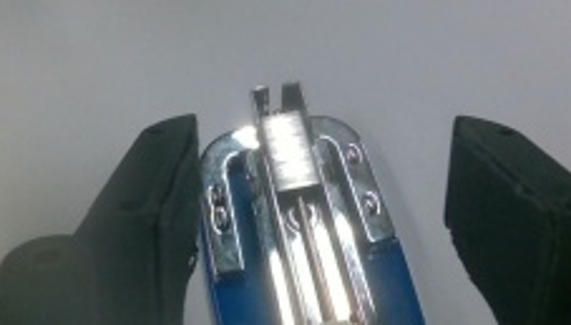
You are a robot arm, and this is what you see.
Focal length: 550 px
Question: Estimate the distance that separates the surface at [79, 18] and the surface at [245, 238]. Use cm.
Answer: 13.1 centimeters.

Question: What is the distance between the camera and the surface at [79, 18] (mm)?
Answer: 225 millimeters.

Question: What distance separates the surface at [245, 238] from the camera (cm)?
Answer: 15.6 centimeters.

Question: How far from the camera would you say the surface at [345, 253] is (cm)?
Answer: 13.8 centimeters.

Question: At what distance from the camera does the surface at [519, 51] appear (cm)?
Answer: 21.3 centimeters.

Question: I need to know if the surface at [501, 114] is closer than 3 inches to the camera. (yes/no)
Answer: No.

